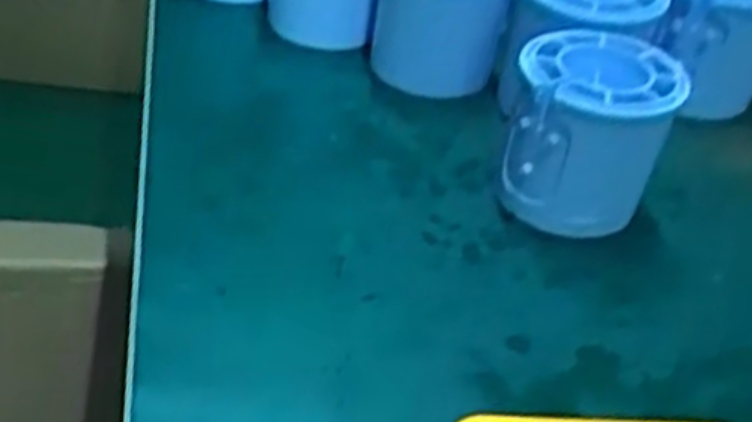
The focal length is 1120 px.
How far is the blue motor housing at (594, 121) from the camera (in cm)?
39.3
